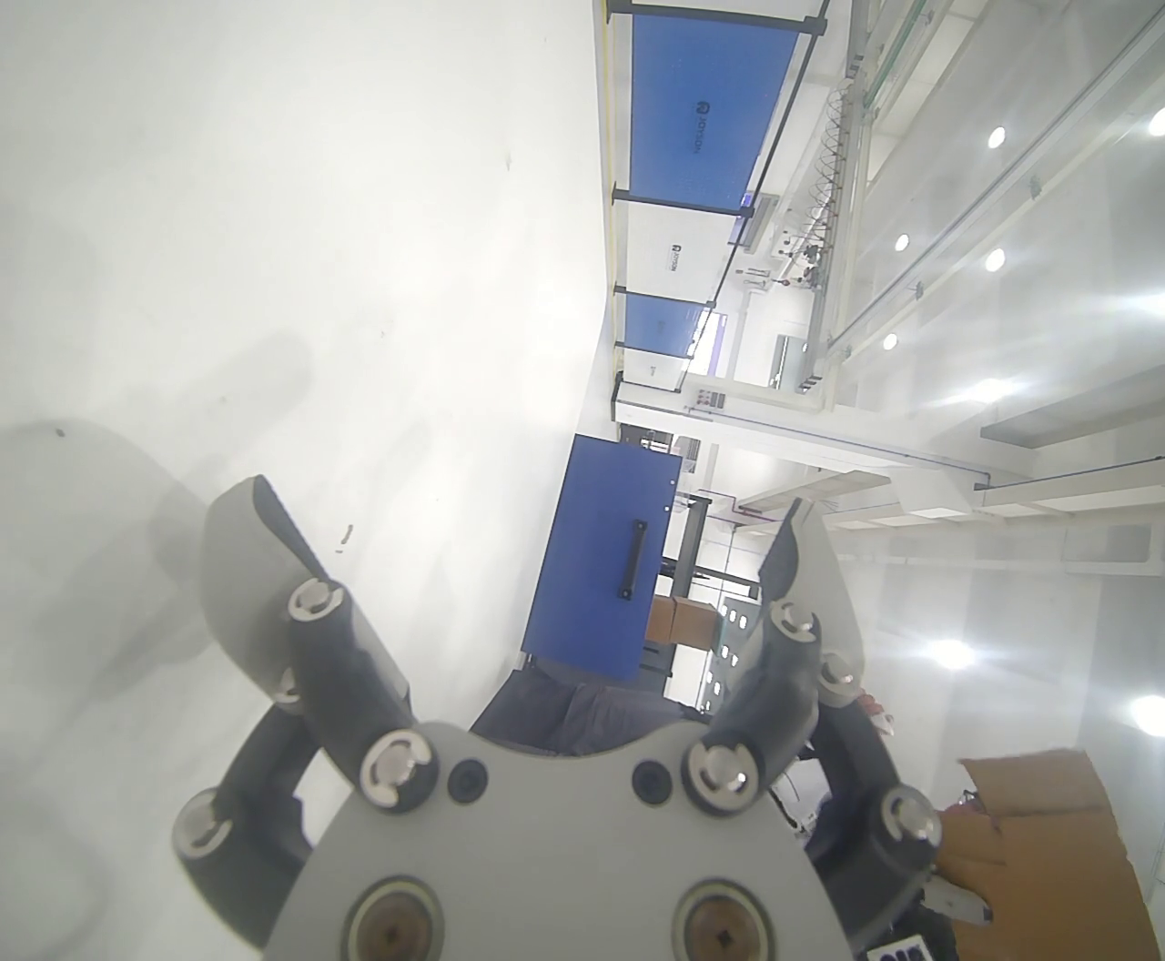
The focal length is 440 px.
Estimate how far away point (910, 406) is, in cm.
534.8
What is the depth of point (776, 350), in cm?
642.3
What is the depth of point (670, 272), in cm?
448.8
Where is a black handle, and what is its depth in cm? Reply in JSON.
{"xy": [641, 525], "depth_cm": 77.0}
